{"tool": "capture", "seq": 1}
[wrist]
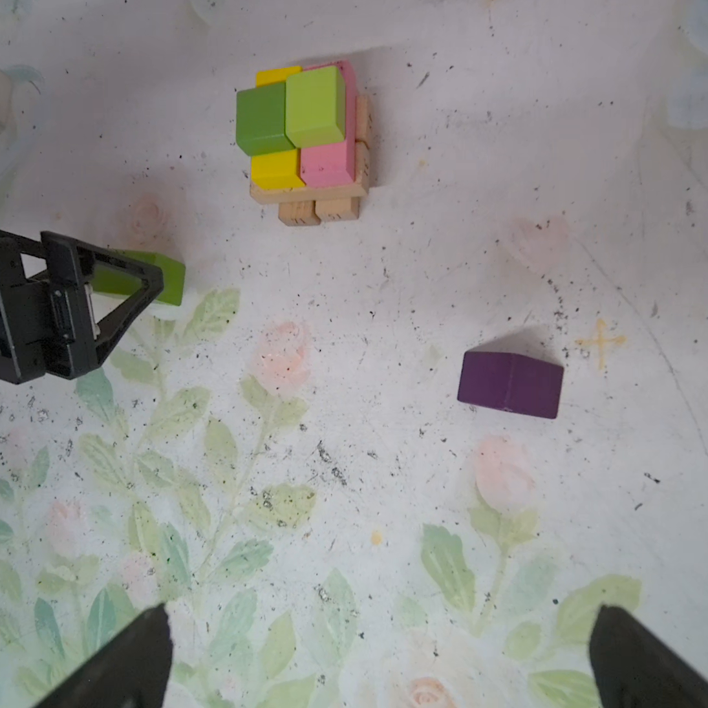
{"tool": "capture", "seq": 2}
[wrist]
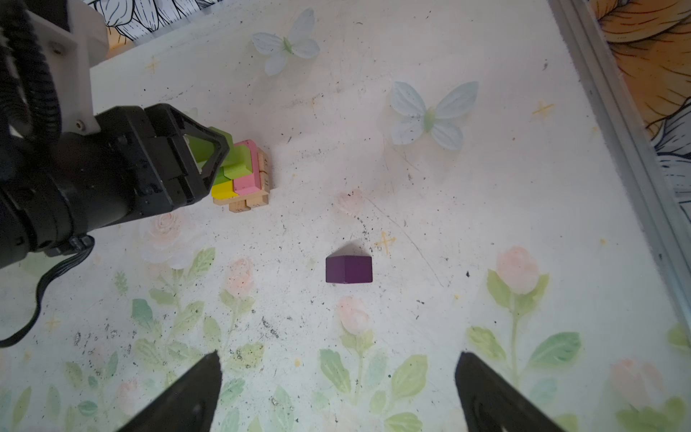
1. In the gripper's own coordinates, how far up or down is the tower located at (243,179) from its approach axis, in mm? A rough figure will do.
5 millimeters up.
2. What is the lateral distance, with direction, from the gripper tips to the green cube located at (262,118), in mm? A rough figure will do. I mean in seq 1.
63 millimeters left.
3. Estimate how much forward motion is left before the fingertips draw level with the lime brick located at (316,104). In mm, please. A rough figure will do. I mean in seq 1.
206 millimeters.
